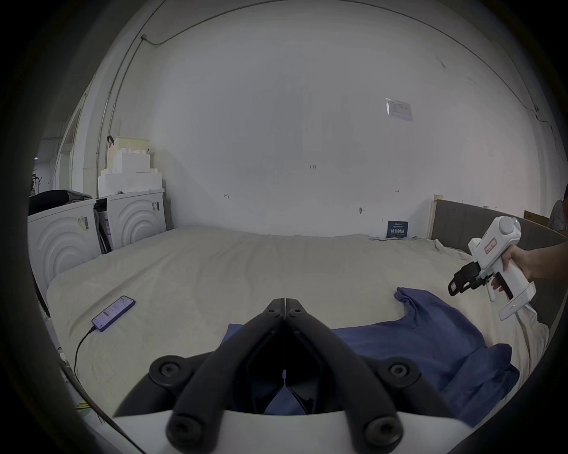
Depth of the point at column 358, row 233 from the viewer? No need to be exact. approximately 44 inches
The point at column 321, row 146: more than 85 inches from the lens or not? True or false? false
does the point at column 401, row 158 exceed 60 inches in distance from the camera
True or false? false
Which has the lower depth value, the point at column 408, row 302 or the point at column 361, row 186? the point at column 408, row 302
